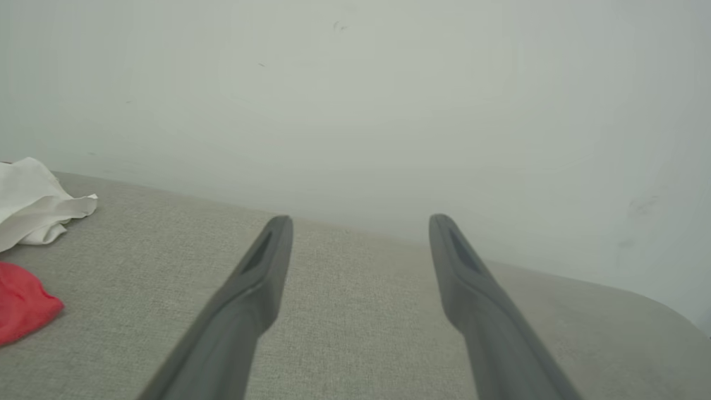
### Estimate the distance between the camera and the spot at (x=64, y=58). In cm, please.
54.7

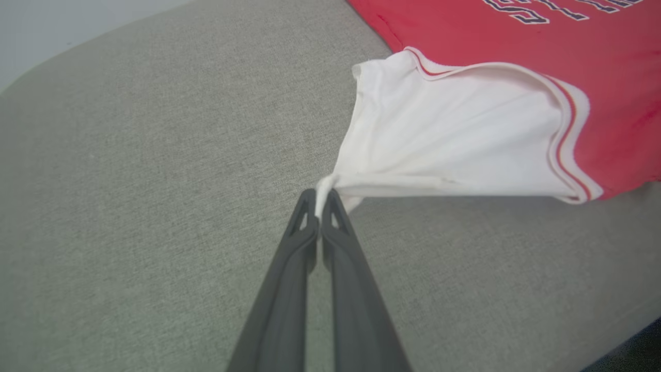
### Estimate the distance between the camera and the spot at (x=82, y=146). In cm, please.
20.1

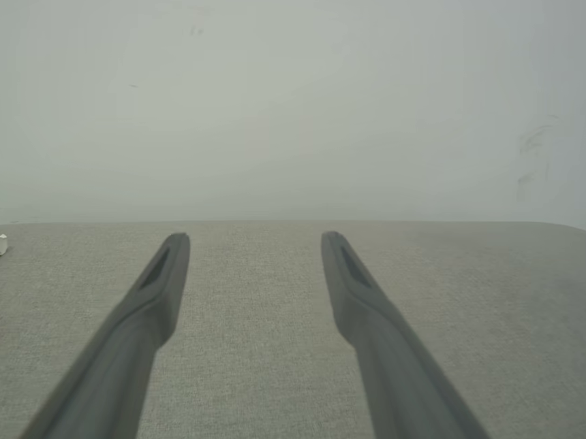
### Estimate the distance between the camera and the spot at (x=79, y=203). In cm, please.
59.2

